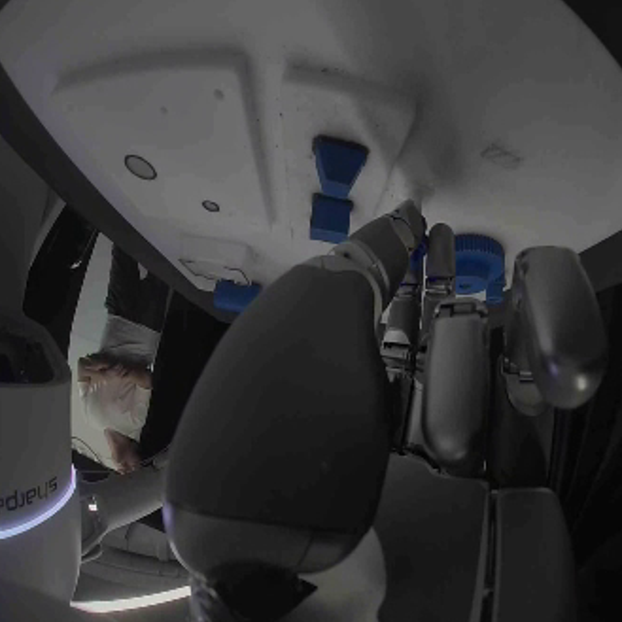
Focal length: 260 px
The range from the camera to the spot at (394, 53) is 6.9 cm.
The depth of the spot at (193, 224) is 21.4 cm.
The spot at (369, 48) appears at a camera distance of 7.0 cm.
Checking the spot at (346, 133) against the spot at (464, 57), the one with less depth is the spot at (464, 57).
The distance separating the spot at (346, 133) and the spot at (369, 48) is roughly 3.0 cm.
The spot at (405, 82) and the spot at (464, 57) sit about 2.3 cm from each other.
